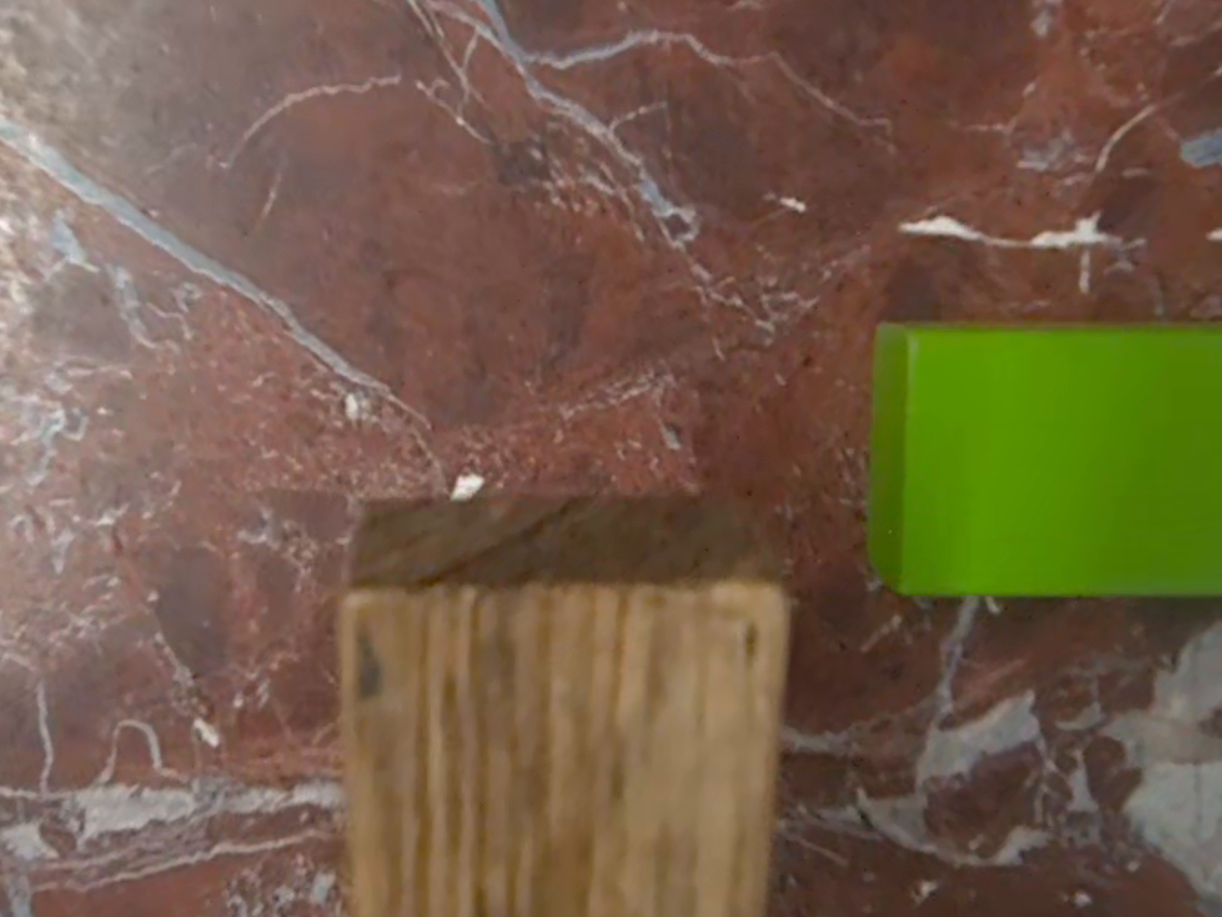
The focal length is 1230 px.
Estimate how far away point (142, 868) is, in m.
0.162
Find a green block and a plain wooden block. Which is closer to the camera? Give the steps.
Green block: at (1079, 458), depth ≈ 14.3 cm
Plain wooden block: at (558, 632), depth ≈ 7.8 cm
Comparison: 7.8 < 14.3
Answer: plain wooden block
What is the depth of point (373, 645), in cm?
7.8
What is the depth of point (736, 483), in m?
0.158
